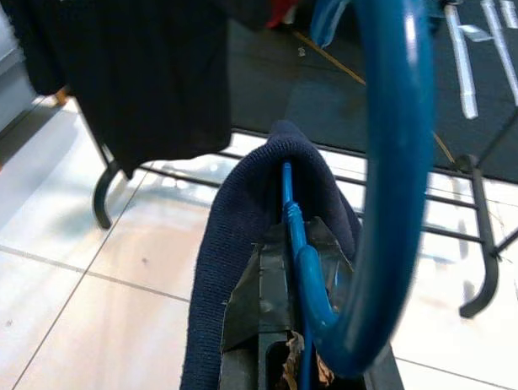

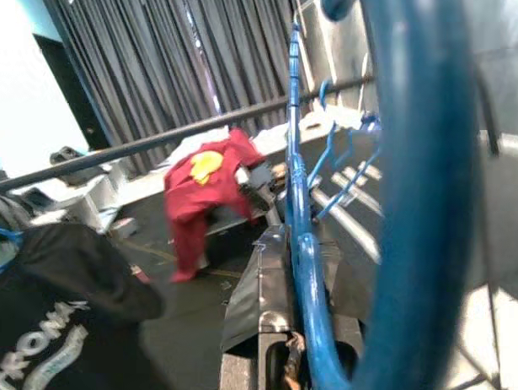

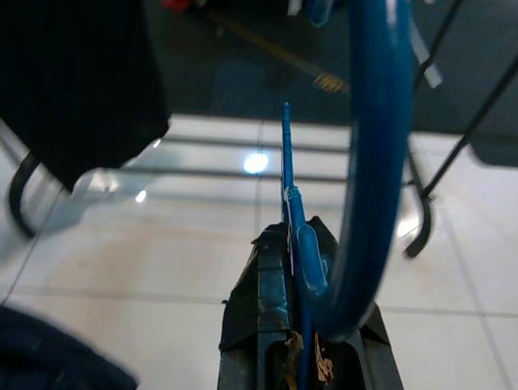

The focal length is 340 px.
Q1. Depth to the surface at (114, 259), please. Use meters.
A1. 0.808 m

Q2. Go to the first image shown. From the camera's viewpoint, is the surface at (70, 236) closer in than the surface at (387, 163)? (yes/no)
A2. no

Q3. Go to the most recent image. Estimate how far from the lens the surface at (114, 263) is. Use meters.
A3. 0.803 m

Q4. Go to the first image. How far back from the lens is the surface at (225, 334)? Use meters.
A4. 0.065 m

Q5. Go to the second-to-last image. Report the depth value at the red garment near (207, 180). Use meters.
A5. 1.622 m

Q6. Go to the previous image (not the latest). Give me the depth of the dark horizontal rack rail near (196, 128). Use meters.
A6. 0.486 m

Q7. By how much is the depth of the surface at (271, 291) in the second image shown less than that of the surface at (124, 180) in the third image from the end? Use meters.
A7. 0.961 m

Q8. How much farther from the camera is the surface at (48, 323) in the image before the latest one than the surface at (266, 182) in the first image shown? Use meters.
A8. 0.412 m

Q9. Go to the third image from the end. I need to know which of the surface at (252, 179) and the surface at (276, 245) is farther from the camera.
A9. the surface at (252, 179)

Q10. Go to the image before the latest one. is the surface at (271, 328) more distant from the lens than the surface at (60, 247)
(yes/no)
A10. no

